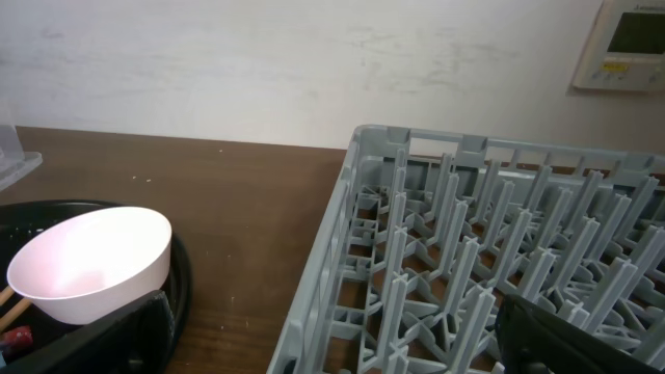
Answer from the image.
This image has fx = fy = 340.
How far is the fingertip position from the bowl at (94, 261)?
around 0.336 m
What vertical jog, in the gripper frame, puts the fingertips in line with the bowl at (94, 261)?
0.135 m down
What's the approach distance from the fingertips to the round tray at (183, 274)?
around 0.171 m
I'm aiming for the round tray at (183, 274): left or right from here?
left
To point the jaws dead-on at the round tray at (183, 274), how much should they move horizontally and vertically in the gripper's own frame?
0.134 m to the left, 0.128 m down
